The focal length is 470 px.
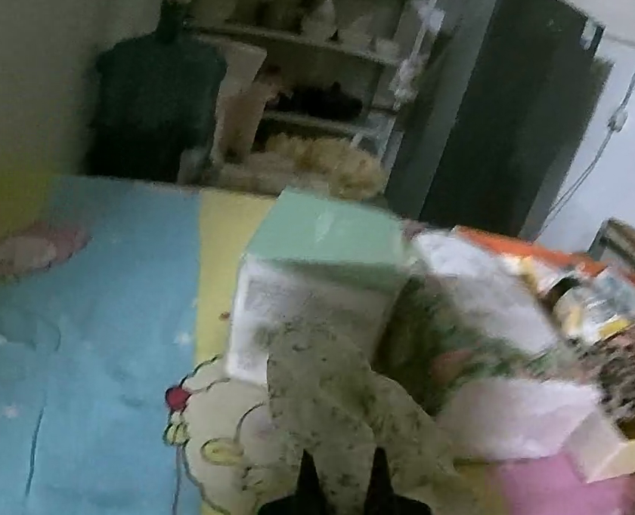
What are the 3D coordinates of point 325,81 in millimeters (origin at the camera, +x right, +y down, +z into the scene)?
(28, -852, 2125)

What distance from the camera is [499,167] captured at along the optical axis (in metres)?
2.031

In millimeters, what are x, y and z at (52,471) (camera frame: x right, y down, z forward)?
(-104, 77, 143)

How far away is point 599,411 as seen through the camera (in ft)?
0.633

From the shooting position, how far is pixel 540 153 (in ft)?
6.715

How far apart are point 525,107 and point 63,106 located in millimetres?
1859

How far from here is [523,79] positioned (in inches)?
70.53

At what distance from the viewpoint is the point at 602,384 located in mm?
239

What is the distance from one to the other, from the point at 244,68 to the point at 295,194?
111.2 cm

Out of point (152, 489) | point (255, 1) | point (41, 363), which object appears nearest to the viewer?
point (152, 489)

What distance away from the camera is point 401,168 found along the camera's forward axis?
91.18 inches

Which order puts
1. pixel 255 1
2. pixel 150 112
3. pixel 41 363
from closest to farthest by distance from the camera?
pixel 41 363 < pixel 150 112 < pixel 255 1

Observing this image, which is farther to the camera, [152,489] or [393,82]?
[393,82]

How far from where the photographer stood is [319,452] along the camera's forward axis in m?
0.096

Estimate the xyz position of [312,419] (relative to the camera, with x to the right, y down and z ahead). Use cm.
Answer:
(-0.1, 3.7, 10.2)

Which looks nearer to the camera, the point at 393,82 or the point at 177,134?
the point at 177,134

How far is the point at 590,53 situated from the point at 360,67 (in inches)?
42.84

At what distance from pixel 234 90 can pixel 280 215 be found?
114.5 cm

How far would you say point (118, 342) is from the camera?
21.5 centimetres

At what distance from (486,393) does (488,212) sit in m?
2.157

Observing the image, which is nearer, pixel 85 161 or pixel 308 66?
pixel 85 161

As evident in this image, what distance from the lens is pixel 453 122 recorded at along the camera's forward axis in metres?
1.863

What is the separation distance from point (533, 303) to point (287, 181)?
817 mm
